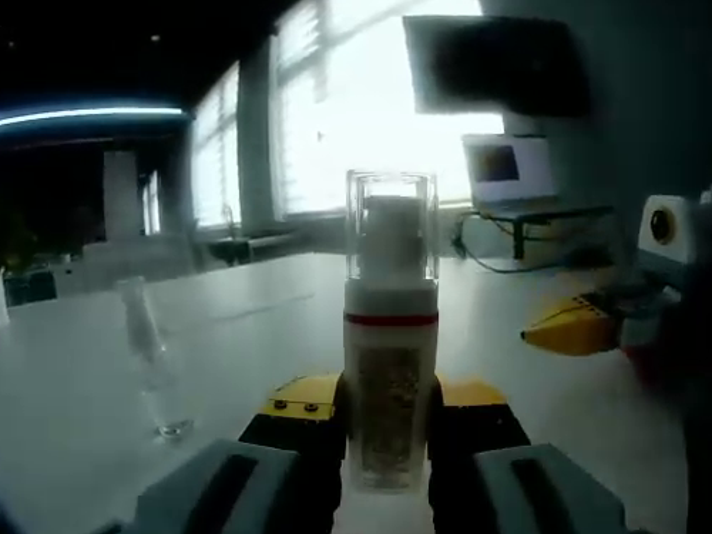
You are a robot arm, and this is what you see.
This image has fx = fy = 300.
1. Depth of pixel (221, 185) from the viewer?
3.00 m
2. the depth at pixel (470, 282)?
0.55 m
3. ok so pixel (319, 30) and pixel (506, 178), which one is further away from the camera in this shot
pixel (319, 30)
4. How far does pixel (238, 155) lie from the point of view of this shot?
2.62 m
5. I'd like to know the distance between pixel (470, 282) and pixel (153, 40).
3.13 m
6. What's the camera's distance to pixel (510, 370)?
0.23 m
